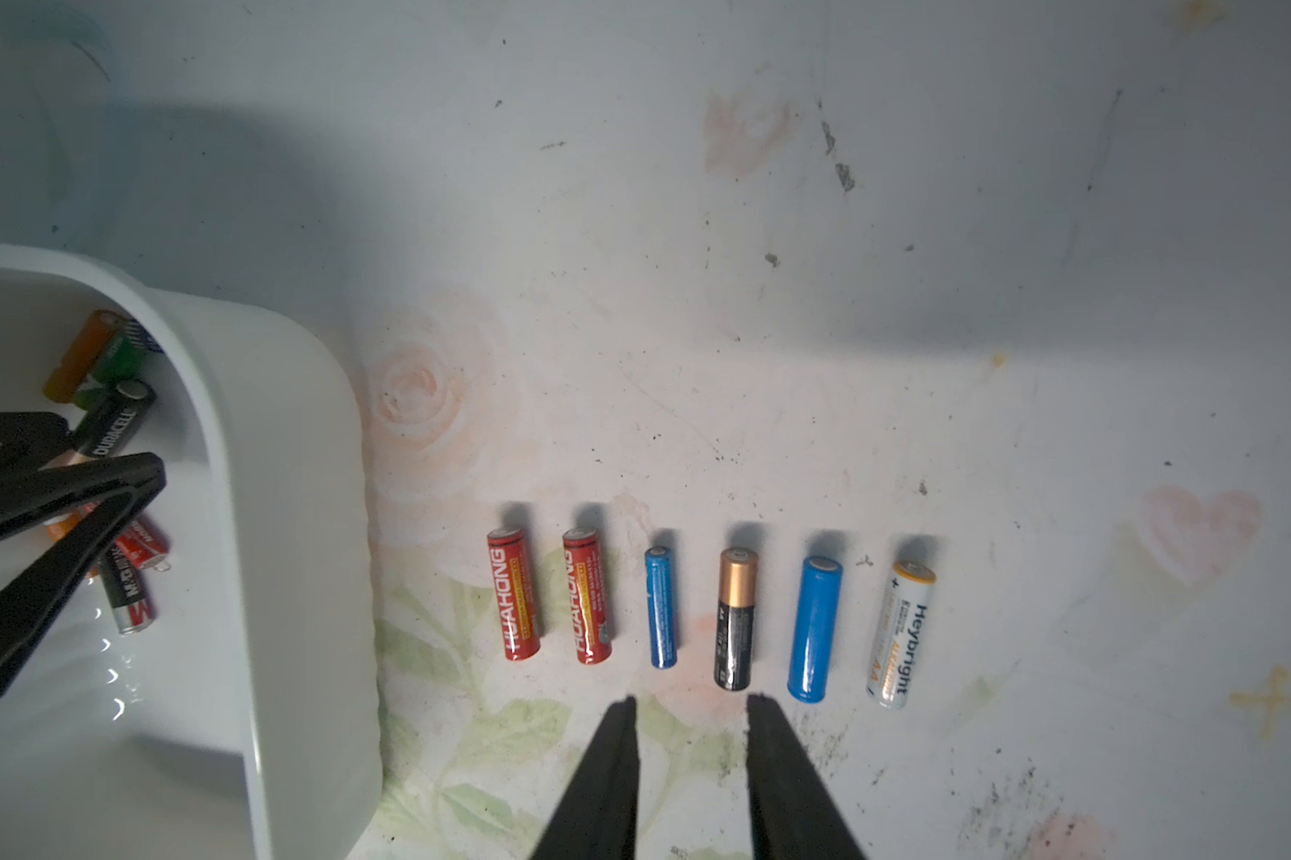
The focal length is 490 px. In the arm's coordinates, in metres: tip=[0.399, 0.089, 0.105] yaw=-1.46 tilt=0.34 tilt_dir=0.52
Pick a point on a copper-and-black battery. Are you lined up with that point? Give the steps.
Copper-and-black battery: pixel (738, 559)
Going straight down, the gripper lands at: (711, 539)
Error right in the picture: about 0.011 m
Error up in the picture: about -0.003 m
Picture right, in the arm's axes = (cos(yaw), sin(yaw)) = (cos(-1.46), sin(-1.46)) = (0.111, -0.994)
Picture up, in the arm's axes = (-sin(yaw), cos(yaw)) = (0.994, 0.111)
Move = error right * picture right + error up * picture up = 0.011 * (0.111, -0.994) + (-0.003) * (0.994, 0.111) = (-0.002, -0.011) m
New position = tip + move = (0.399, 0.089) + (-0.002, -0.011) = (0.397, 0.078) m
Length of the move = sqrt((-0.002)^2 + (-0.011)^2) = 0.011 m
Lined up (within 0.02 m)? 0.011 < 0.02, so yes
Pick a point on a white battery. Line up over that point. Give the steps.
White battery: pixel (912, 580)
Going straight down, the gripper lands at: (711, 539)
Error right in the picture: about 0.070 m
Error up in the picture: about -0.006 m
Picture right, in the arm's axes = (cos(yaw), sin(yaw)) = (cos(-1.46), sin(-1.46)) = (0.111, -0.994)
Picture up, in the arm's axes = (-sin(yaw), cos(yaw)) = (0.994, 0.111)
Move = error right * picture right + error up * picture up = 0.070 * (0.111, -0.994) + (-0.006) * (0.994, 0.111) = (0.002, -0.070) m
New position = tip + move = (0.399, 0.089) + (0.002, -0.070) = (0.401, 0.019) m
Length of the move = sqrt(0.002^2 + (-0.070)^2) = 0.070 m
Lined up before the move (within 0.02 m)? 0.070 >= 0.02, so no
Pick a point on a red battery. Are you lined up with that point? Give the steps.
Red battery: pixel (579, 541)
Going straight down, the gripper lands at: (711, 539)
Error right in the picture: about -0.047 m
Error up in the picture: about 0.000 m
Picture right, in the arm's axes = (cos(yaw), sin(yaw)) = (cos(-1.46), sin(-1.46)) = (0.111, -0.994)
Picture up, in the arm's axes = (-sin(yaw), cos(yaw)) = (0.994, 0.111)
Move = error right * picture right + error up * picture up = -0.047 * (0.111, -0.994) + 0.000 * (0.994, 0.111) = (-0.005, 0.047) m
New position = tip + move = (0.399, 0.089) + (-0.005, 0.047) = (0.394, 0.136) m
Length of the move = sqrt((-0.005)^2 + 0.047^2) = 0.047 m
Lined up (within 0.02 m)? 0.047 >= 0.02, so no
